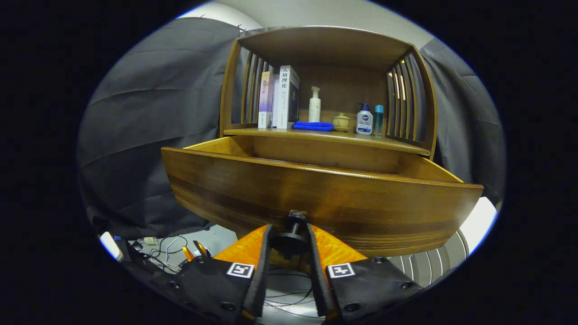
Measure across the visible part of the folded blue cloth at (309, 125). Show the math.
Actual size: about 13.2 cm
Edge pixels: (293, 124), (333, 127)
Size in pixels = sqrt((333 - 293)^2 + (127 - 124)^2) = 40 px
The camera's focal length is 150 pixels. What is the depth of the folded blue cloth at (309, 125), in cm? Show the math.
Depth = focal length * actual size / size in pixels = 150 * 13.2 / 40 = 49.5 cm
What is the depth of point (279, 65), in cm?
53.8
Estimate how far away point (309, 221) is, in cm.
14.3
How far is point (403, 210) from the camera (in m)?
0.109
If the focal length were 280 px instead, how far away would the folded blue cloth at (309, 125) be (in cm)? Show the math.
Depth = focal length * actual size / size in pixels = 280 * 13.2 / 40 = 92.4 cm
